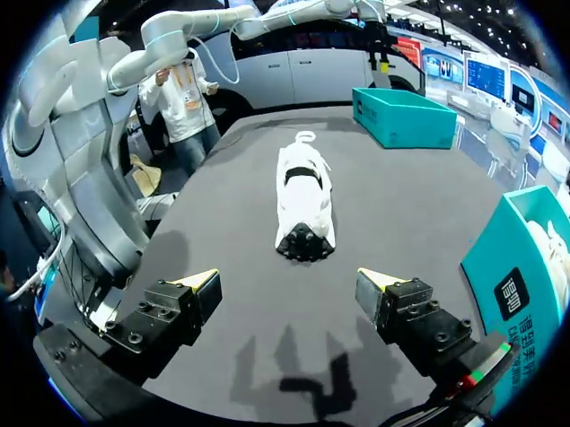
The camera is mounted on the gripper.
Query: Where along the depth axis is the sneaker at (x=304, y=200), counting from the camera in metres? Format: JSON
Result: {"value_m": 0.242}
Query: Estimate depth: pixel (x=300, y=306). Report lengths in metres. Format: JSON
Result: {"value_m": 0.228}
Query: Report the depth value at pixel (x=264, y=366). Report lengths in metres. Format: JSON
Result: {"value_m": 0.170}
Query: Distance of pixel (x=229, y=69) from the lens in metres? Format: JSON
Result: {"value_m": 2.024}
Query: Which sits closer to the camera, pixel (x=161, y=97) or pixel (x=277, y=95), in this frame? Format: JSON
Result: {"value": "pixel (x=161, y=97)"}
